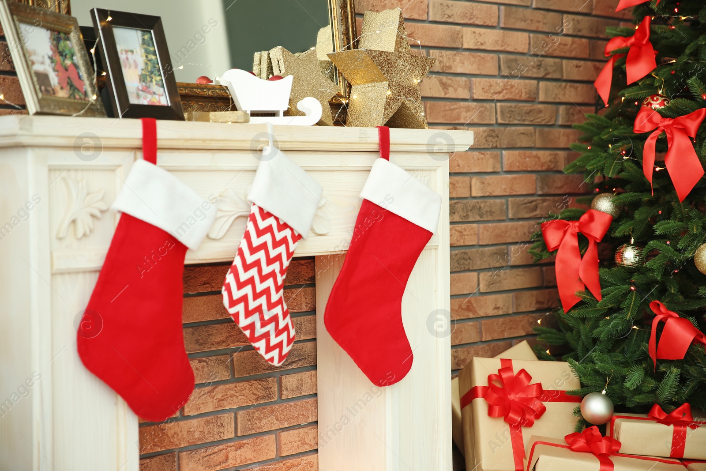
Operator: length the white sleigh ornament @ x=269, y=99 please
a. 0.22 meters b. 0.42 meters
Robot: a. 0.22 meters
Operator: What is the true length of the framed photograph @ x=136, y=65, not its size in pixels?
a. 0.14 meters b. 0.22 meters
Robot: b. 0.22 meters
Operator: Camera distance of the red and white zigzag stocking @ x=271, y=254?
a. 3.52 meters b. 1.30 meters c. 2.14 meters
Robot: b. 1.30 meters
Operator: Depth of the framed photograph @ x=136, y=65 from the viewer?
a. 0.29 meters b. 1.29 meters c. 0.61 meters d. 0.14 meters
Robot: b. 1.29 meters
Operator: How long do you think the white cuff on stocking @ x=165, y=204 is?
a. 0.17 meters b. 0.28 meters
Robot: a. 0.17 meters
